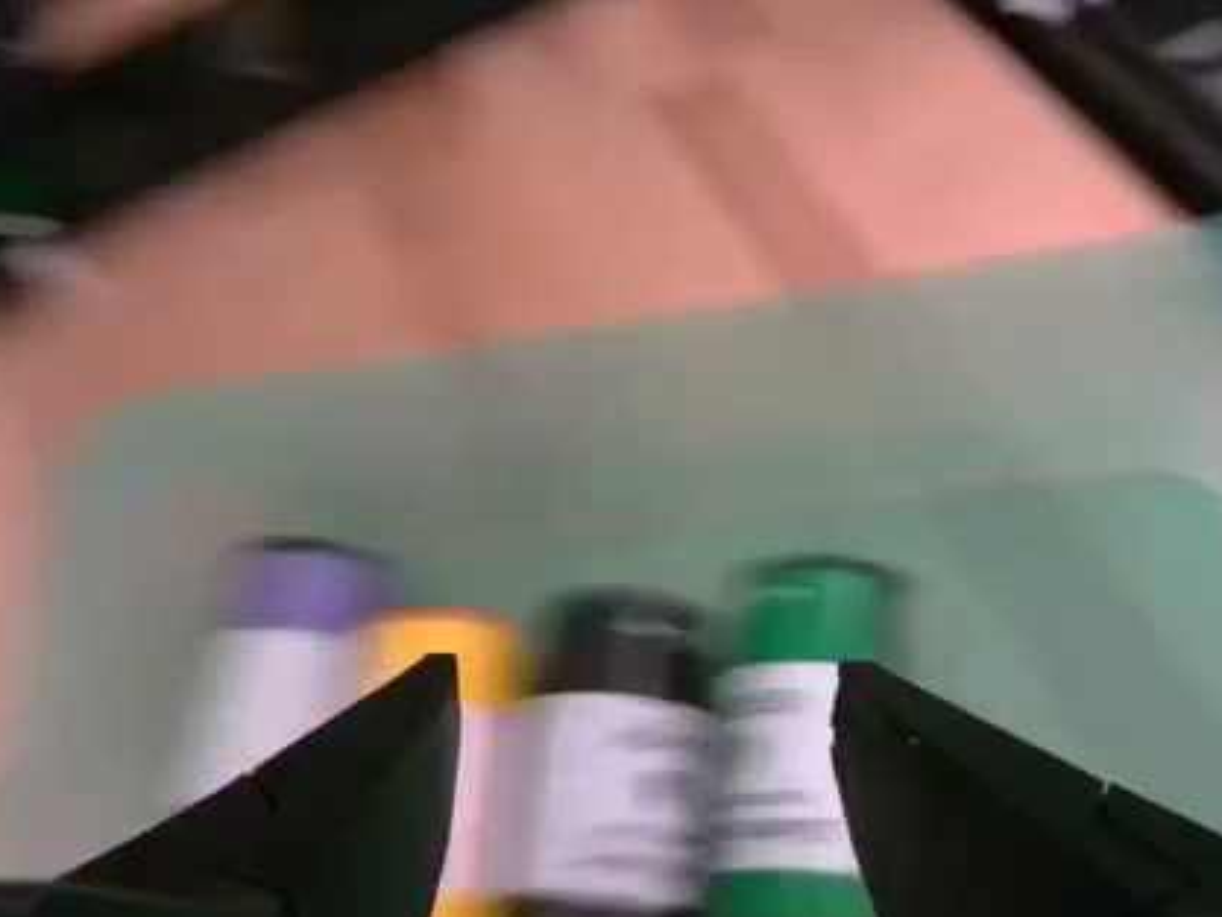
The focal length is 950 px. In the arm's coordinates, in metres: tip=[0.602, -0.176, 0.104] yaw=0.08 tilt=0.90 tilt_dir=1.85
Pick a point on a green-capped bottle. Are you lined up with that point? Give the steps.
Green-capped bottle: pixel (792, 766)
Where the gripper would land if lowered straight down: (707, 835)
Gap right in the picture ≈ 0.016 m
Gap up in the picture ≈ 0.011 m
Picture right, in the arm's axes = (cos(yaw), sin(yaw)) = (cos(0.08), sin(0.08)) = (0.997, 0.080)
Picture up, in the arm's axes = (-sin(yaw), cos(yaw)) = (-0.080, 0.997)
Move = gap right × picture right + gap up × picture up = 0.016 × (0.997, 0.080) + 0.011 × (-0.080, 0.997) = (0.015, 0.012) m
Target = tip + move = (0.602, -0.176) + (0.015, 0.012) = (0.617, -0.164) m
Distance to move = √(0.015² + 0.012²) = 0.019 m
Lined up (within 0.02 m)? 0.019 < 0.02, so yes
